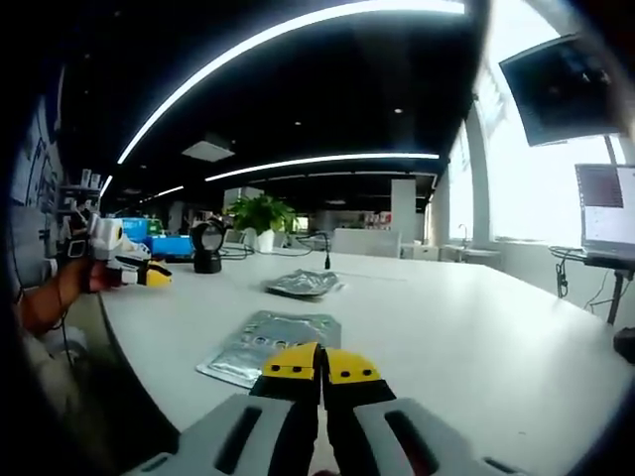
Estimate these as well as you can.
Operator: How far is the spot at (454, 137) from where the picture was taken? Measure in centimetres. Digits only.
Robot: 290.2
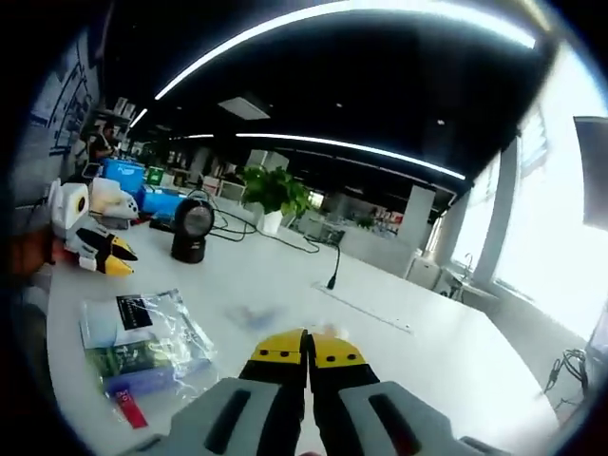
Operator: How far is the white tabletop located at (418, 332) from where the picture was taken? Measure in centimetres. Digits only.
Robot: 39.0
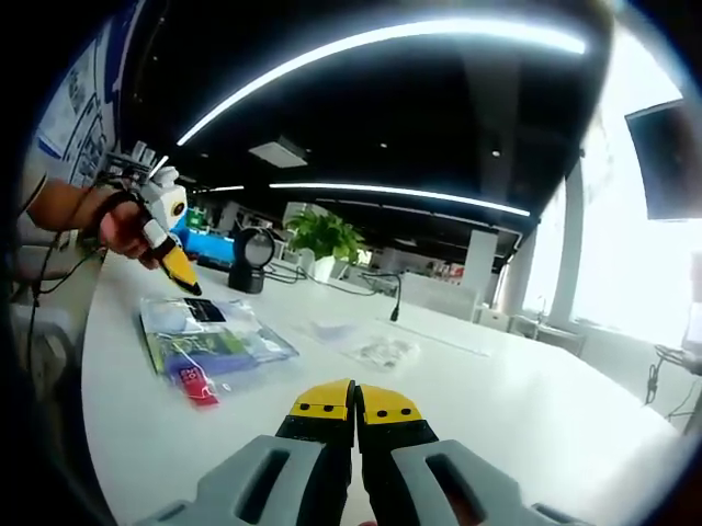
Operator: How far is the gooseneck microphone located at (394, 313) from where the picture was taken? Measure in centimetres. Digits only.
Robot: 59.2
